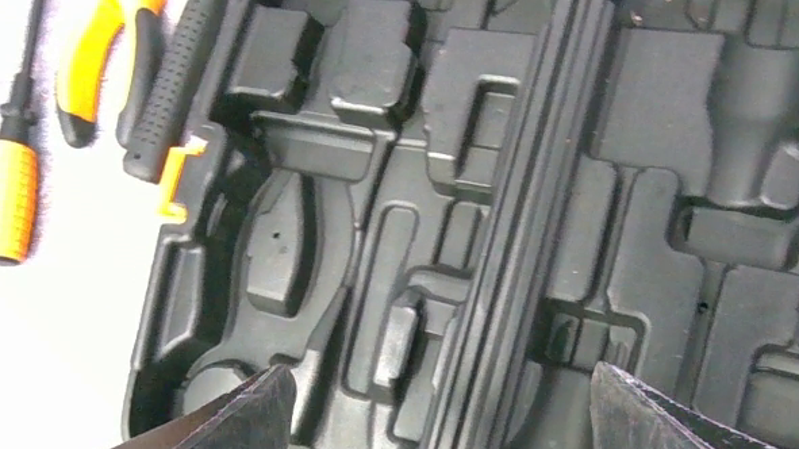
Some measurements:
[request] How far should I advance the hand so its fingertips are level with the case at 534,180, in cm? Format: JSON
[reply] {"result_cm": 8.4}
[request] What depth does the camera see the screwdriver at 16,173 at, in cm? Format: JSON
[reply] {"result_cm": 30.2}
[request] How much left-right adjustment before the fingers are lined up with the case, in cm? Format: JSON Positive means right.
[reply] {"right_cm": 3.2}
